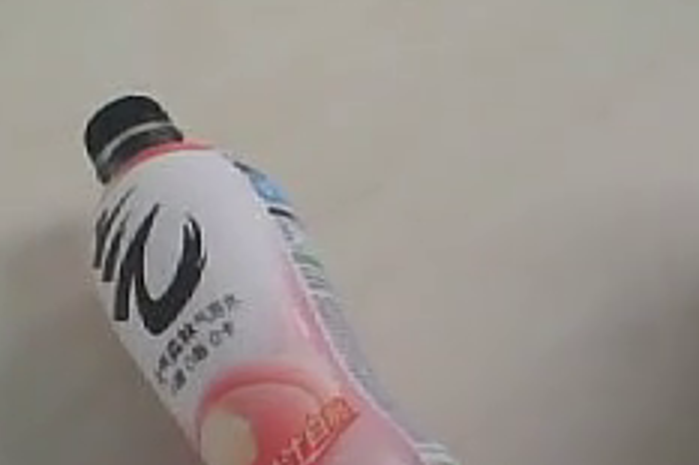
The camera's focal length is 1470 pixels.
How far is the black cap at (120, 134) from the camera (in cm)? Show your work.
Actual size ≈ 2.9 cm
Edge pixels: (89, 151), (163, 111)
Apparent size = √((163 - 89)² + (151 - 111)²) = 84 px
Distance from the camera = focal length × actual size / apparent size = 1470 × 2.9 / 84 = 50.8 cm
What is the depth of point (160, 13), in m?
0.59
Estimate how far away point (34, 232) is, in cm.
52.0
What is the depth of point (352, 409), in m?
0.40
